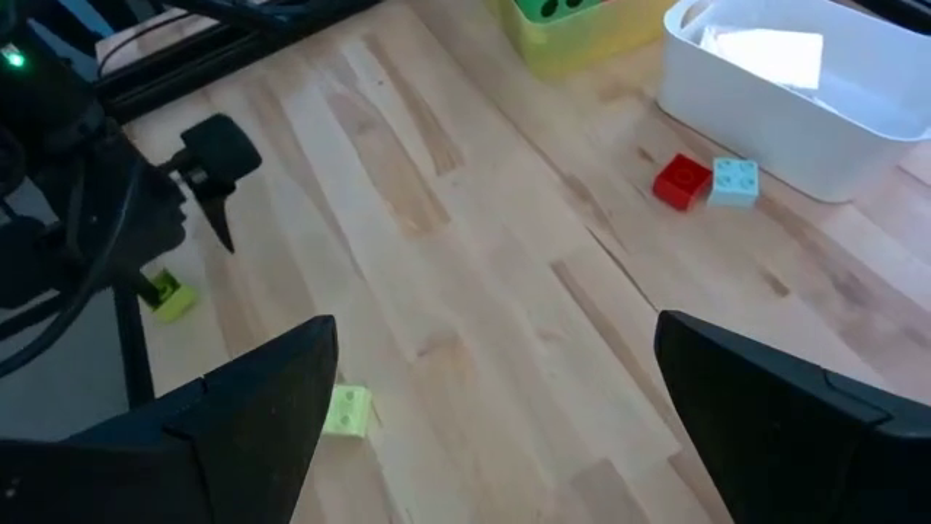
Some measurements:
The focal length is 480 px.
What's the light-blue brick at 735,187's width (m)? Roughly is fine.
0.03 m
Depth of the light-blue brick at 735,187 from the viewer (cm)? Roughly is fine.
36 cm
